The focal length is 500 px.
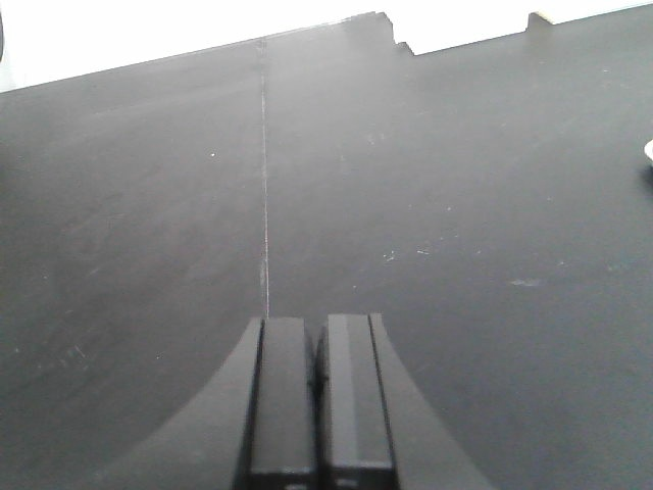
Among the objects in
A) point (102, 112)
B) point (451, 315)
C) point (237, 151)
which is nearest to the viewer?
point (451, 315)

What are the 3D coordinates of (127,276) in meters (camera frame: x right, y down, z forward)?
(-0.134, 0.038, 0.358)

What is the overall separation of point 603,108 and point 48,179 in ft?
1.680

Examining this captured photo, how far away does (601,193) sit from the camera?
333 millimetres

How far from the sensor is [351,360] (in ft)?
0.308

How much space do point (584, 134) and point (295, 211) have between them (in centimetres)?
23.0

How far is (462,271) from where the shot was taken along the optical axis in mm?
303

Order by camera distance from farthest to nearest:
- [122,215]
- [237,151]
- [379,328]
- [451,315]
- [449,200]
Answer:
[237,151] → [122,215] → [449,200] → [451,315] → [379,328]

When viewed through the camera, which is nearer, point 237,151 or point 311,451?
point 311,451

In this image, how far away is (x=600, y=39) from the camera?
521 mm

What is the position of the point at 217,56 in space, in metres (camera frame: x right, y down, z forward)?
(-0.138, -0.234, 0.713)

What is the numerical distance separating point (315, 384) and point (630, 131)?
15.18 inches

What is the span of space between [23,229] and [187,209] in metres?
0.149

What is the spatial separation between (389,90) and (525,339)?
0.331m

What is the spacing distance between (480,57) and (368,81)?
0.120 meters

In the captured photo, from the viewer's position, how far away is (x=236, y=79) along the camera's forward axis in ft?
2.074

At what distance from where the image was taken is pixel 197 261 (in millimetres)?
357

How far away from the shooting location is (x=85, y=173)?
0.500 m

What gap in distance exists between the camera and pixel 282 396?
0.087m

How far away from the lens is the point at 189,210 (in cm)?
41.2

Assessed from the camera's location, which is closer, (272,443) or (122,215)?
(272,443)

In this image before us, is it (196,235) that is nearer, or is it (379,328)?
(379,328)

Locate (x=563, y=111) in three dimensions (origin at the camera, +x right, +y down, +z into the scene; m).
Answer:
(0.207, -0.092, 0.423)
